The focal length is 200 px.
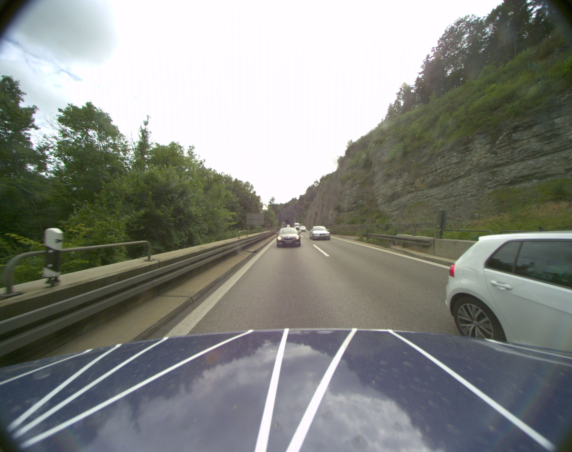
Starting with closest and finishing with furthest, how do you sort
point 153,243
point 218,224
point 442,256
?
1. point 442,256
2. point 153,243
3. point 218,224

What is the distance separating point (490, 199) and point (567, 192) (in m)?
4.74

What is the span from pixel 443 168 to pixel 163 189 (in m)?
29.7

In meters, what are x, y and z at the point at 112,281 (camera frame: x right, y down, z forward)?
(-2.72, 0.83, 3.13)

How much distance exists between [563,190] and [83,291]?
2682 cm

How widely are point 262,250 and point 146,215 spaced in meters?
7.12

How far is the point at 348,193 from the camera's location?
43705mm

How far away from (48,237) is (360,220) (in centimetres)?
3944

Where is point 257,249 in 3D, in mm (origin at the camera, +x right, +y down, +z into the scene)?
(-2006, 1414, 13475)

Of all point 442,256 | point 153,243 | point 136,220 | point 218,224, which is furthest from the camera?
point 218,224

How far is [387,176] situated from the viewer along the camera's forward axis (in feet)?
113

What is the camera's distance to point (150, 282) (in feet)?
11.8

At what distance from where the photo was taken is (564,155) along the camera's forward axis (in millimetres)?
16257

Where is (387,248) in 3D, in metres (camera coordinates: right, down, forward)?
(6.47, 1.31, 12.97)

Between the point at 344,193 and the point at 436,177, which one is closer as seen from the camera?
the point at 436,177

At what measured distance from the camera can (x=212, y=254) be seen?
6.95 meters

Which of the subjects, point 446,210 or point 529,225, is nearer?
point 529,225

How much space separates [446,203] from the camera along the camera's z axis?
23769 millimetres

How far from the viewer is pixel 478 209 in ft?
64.0

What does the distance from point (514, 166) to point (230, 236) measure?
30.2 meters

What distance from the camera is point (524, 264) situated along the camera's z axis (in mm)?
2828

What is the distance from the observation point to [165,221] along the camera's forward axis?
12379 mm

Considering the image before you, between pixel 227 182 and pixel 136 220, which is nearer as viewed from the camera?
pixel 136 220
